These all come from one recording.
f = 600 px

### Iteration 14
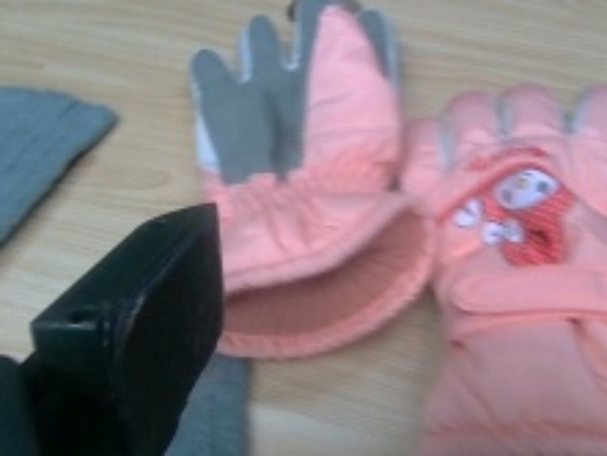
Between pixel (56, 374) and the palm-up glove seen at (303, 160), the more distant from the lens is the palm-up glove seen at (303, 160).
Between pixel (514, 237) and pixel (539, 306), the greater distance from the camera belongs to pixel (514, 237).
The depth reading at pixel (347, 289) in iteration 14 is twenty-three centimetres.

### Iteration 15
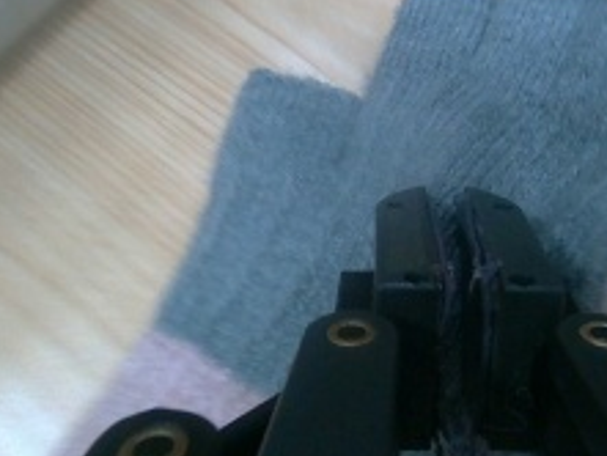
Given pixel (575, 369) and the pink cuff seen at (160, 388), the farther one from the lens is the pink cuff seen at (160, 388).
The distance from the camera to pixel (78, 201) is sixteen centimetres.
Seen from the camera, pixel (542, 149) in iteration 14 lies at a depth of twenty-three centimetres.
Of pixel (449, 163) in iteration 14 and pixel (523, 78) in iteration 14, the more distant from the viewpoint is pixel (523, 78) in iteration 14.
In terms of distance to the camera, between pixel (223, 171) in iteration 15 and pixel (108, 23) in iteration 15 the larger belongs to pixel (108, 23) in iteration 15.
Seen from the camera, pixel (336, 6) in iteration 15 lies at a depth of seventeen centimetres.
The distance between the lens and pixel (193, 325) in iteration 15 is twelve centimetres.
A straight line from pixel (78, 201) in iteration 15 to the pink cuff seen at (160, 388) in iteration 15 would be six centimetres long.
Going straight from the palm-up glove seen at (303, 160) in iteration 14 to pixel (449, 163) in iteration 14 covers six centimetres.
